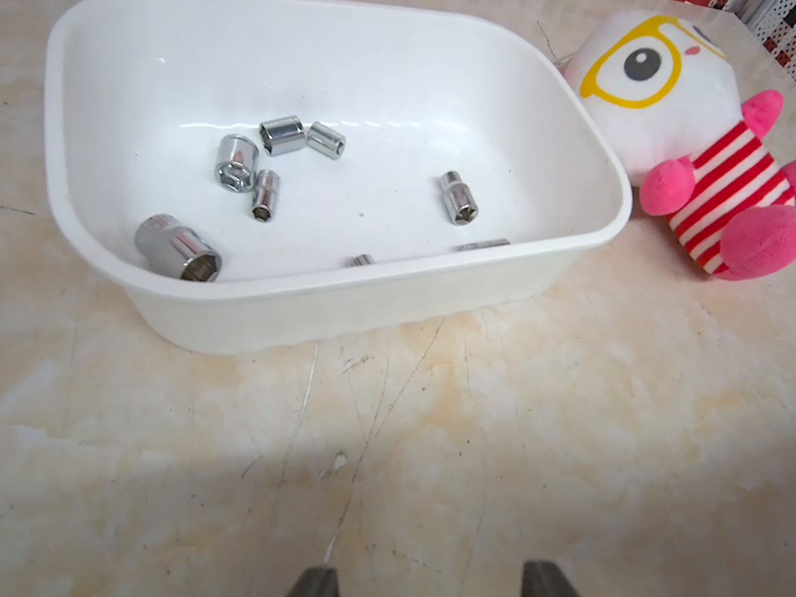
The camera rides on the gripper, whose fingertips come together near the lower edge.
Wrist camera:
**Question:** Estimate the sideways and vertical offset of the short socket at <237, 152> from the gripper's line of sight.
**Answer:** The offset is 0.098 metres left and 0.061 metres up.

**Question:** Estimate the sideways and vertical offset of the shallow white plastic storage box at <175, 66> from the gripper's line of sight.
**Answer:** The offset is 0.127 metres left and 0.098 metres up.

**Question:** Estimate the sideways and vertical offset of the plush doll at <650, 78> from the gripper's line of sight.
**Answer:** The offset is 0.139 metres right and 0.094 metres up.

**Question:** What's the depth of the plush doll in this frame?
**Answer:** 0.279 metres, roughly.

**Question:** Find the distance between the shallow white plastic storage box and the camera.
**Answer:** About 0.226 metres from the camera.

